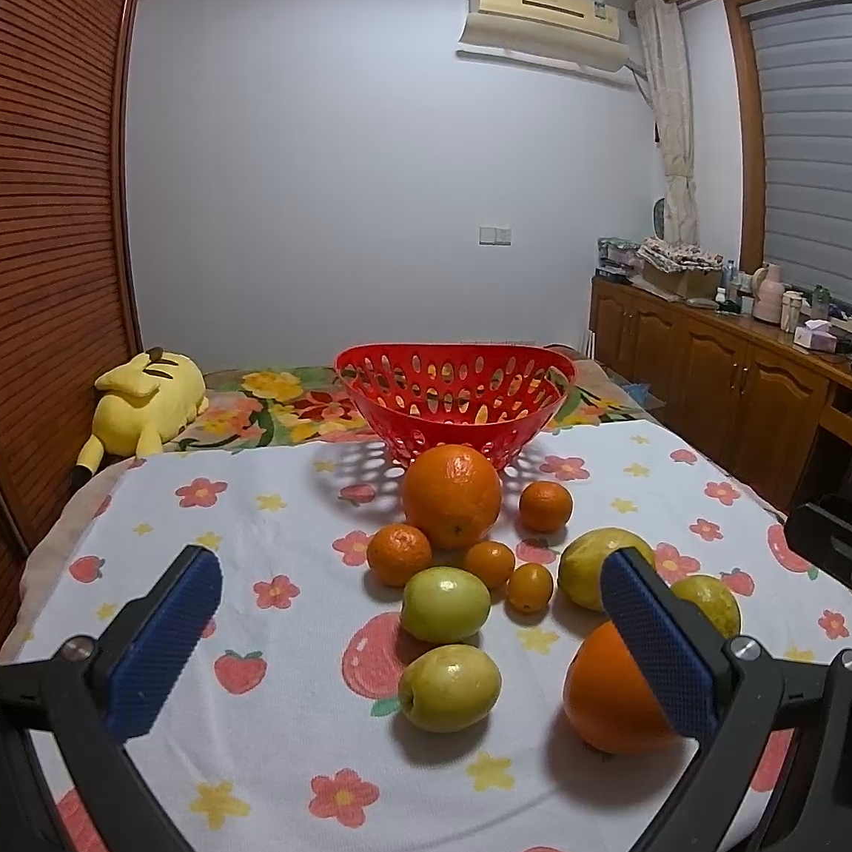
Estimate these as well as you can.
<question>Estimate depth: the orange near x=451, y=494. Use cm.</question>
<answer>32 cm.</answer>
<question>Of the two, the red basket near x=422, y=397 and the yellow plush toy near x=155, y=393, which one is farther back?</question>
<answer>The yellow plush toy.</answer>
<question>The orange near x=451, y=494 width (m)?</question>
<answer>0.08 m.</answer>
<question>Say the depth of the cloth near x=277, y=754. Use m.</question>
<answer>0.19 m.</answer>
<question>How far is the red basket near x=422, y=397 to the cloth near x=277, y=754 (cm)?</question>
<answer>43 cm.</answer>
